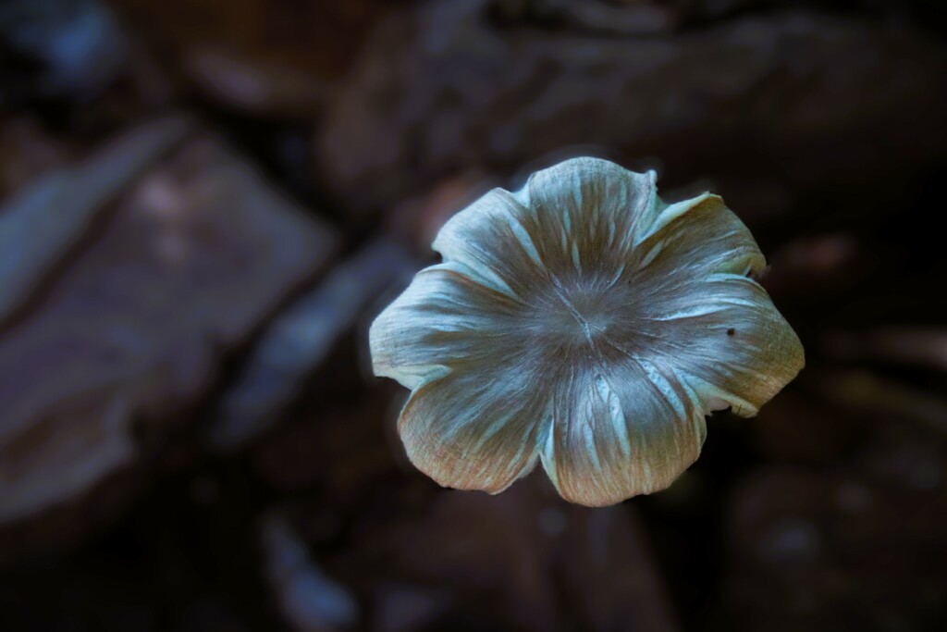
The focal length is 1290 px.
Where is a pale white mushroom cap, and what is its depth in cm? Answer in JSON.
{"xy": [583, 337], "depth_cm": 14.7}
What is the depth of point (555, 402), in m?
0.146
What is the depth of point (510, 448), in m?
0.145
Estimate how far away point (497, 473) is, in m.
0.145
